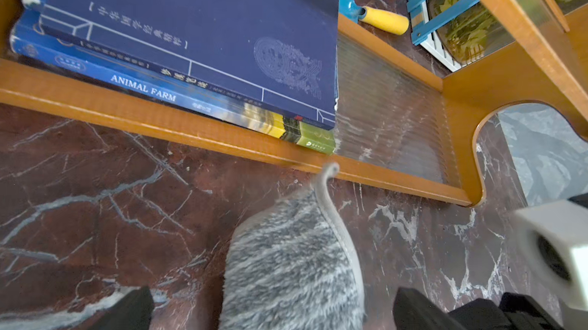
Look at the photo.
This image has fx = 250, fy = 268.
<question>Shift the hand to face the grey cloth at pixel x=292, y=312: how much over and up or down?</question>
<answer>1.1 centimetres to the right, 4.3 centimetres down</answer>
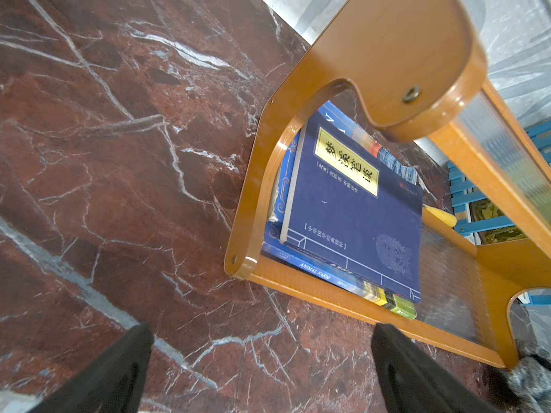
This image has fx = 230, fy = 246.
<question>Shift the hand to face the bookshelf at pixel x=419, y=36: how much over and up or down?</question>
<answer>6.6 centimetres to the right, 10.3 centimetres up</answer>
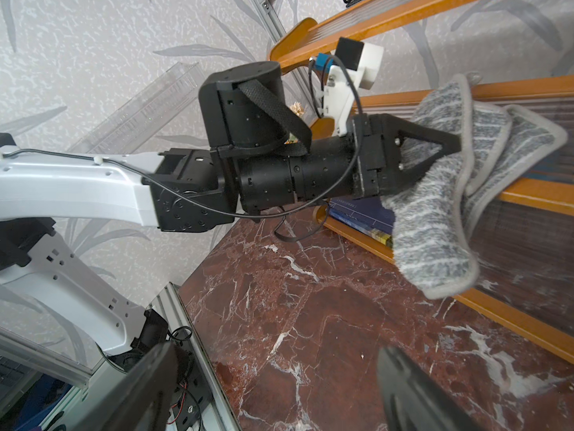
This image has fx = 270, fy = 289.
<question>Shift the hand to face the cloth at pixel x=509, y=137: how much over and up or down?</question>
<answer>20.1 centimetres to the right, 3.4 centimetres up</answer>
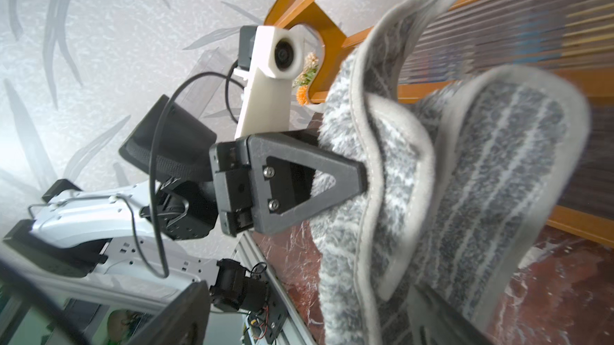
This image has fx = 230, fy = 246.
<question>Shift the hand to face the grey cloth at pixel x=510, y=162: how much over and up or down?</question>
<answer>8.9 centimetres to the right, 4.0 centimetres up</answer>
